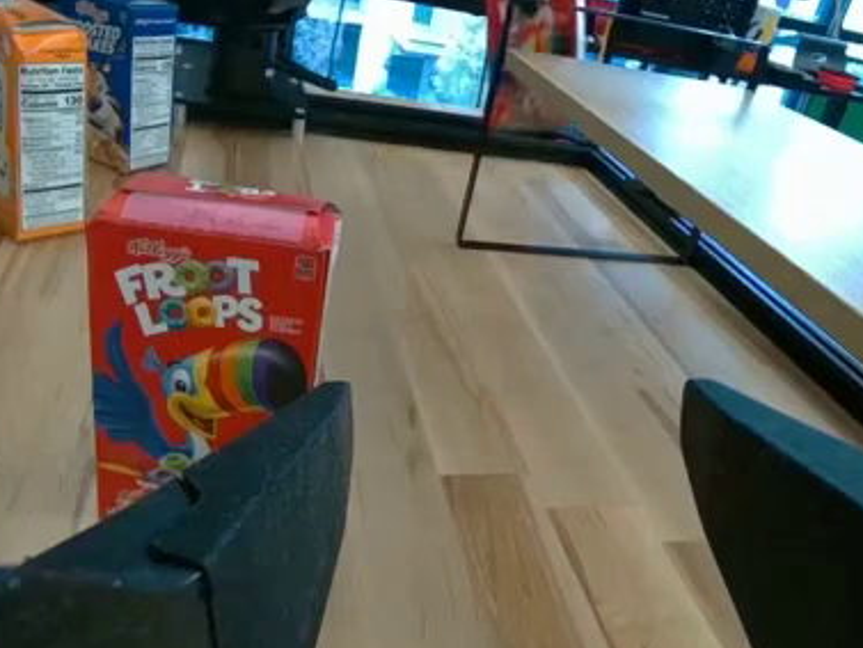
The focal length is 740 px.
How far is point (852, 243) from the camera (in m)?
0.27
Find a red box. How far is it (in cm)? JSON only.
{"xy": [209, 255], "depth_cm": 22.7}
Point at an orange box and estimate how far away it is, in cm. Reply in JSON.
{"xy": [21, 49], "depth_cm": 38.1}
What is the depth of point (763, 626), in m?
0.08
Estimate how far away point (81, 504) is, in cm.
27.5
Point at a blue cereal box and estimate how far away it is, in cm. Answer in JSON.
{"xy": [129, 19], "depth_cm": 50.0}
